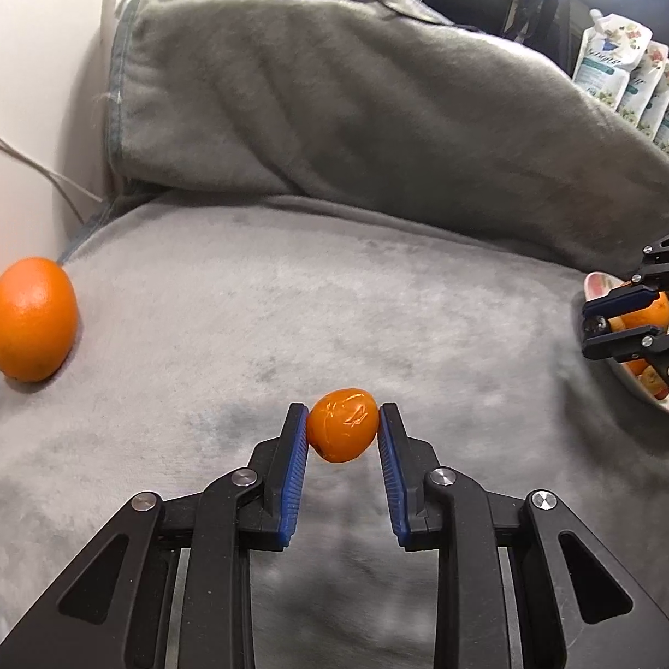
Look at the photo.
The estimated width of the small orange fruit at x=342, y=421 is 3 centimeters.
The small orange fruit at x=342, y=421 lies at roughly 11 centimeters from the camera.
